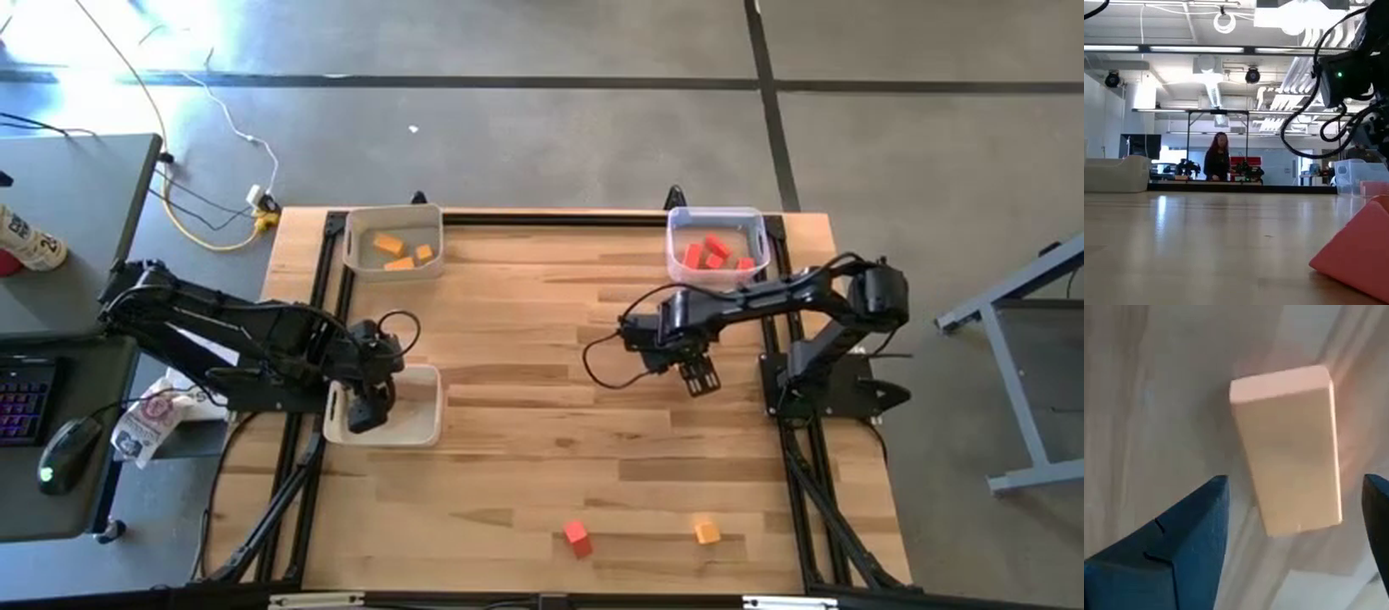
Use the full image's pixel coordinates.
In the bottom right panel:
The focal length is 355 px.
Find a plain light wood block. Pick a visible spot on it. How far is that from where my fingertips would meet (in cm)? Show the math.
Where the fingertips would meet: at (1300, 489), depth: about 10.9 cm
Plain light wood block: at (1287, 450), depth: about 11.4 cm
Ahead = object depth - fingertip depth = 11.4 - 10.9 = 0.5 cm
Right of the fingertips: about -0.4 cm
Down from the fingertips: about -1.2 cm
Straight-line distance = sqrt(ahead^2 + right^2 + down^2) = sqrt(0.5^2 + (-0.4)^2 + (-1.2)^2) = 1.4 cm
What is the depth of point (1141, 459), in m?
0.130
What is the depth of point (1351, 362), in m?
0.115
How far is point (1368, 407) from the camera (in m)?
0.126
